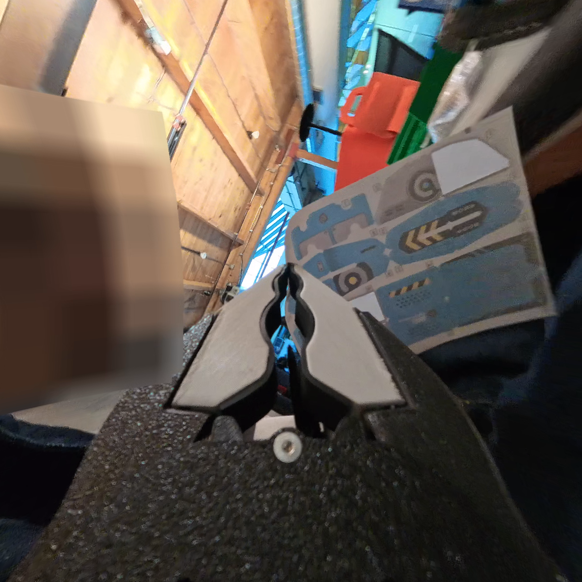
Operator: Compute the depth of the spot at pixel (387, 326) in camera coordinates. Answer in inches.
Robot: about 6.5in
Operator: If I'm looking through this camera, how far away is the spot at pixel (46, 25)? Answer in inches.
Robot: about 48.9in
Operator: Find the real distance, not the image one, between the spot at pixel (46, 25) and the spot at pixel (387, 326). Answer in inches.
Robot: about 86.1in
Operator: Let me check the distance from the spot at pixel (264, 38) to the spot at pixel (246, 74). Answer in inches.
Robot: about 25.6in
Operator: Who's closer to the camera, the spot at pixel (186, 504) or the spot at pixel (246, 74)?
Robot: the spot at pixel (186, 504)
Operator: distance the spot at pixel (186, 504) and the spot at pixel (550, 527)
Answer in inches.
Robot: about 6.8in
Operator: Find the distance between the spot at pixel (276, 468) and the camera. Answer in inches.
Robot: about 1.9in
